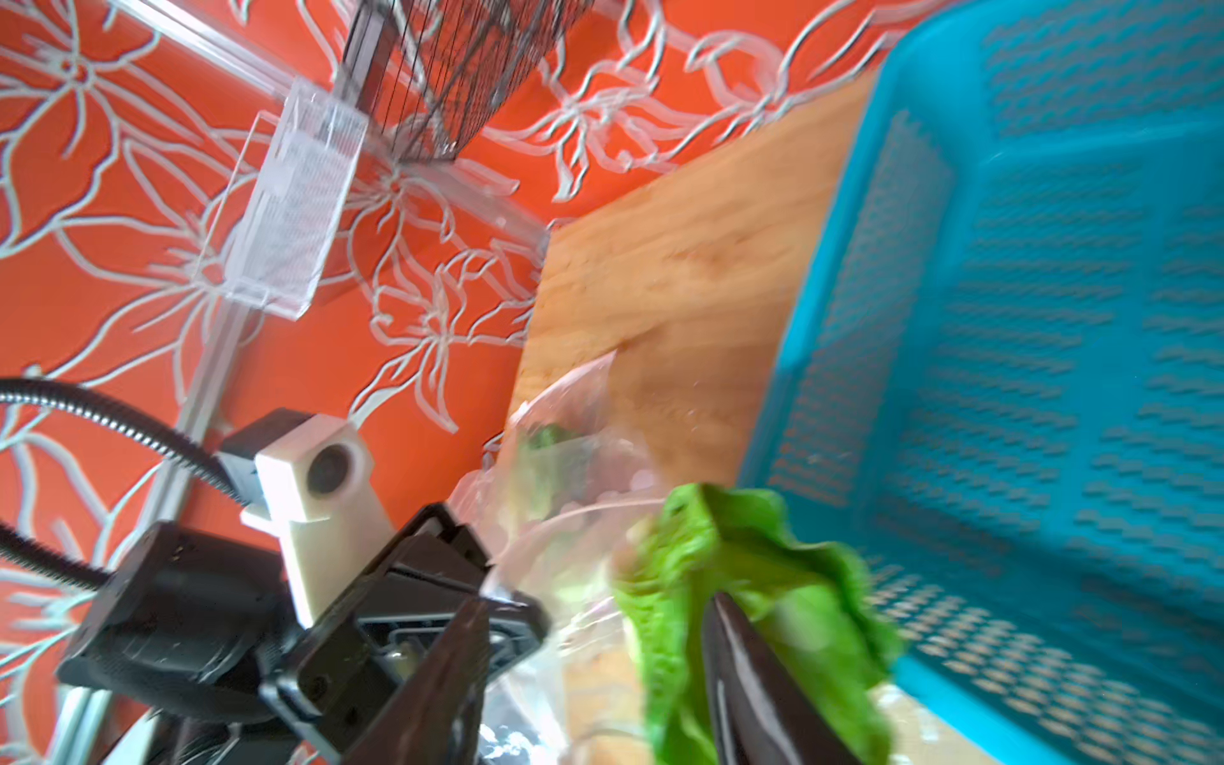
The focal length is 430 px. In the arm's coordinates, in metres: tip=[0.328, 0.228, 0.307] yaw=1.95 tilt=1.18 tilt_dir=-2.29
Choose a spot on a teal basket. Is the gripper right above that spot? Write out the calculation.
Teal basket: pixel (992, 423)
Going straight down, the gripper lands at: (915, 624)
Offset right in the image ≈ 0.056 m
Offset up in the image ≈ 0.107 m
Image right, in the arm's axes = (cos(yaw), sin(yaw)) = (cos(1.95), sin(1.95)) = (-0.370, 0.929)
Image up, in the arm's axes = (-sin(yaw), cos(yaw)) = (-0.929, -0.370)
Move = offset right × image right + offset up × image up = 0.056 × (-0.370, 0.929) + 0.107 × (-0.929, -0.370) = (-0.120, 0.012) m
Goal = tip + move = (0.328, 0.228) + (-0.120, 0.012) = (0.208, 0.240) m
Length of the move = √((-0.120)² + 0.012²) = 0.121 m
Lined up (within 0.02 m)? 0.121 ≥ 0.02, so no
